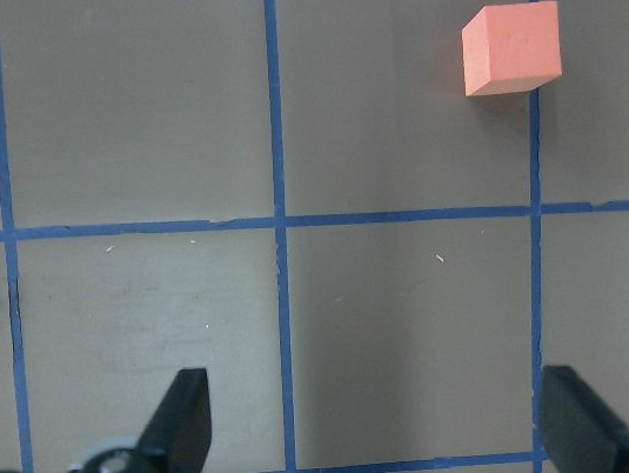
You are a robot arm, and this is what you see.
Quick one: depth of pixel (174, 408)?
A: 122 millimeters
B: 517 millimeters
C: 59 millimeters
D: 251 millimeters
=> A: 122 millimeters
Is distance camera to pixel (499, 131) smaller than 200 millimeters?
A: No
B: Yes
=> A: No
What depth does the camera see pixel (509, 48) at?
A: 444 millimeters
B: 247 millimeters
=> A: 444 millimeters
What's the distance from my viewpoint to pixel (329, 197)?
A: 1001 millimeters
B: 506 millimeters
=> B: 506 millimeters
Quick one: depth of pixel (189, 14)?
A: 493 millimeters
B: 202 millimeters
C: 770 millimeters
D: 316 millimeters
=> A: 493 millimeters
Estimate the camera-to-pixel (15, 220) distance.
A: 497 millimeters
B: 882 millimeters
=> A: 497 millimeters
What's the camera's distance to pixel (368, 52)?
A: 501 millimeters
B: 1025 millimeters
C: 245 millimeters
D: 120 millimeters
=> A: 501 millimeters
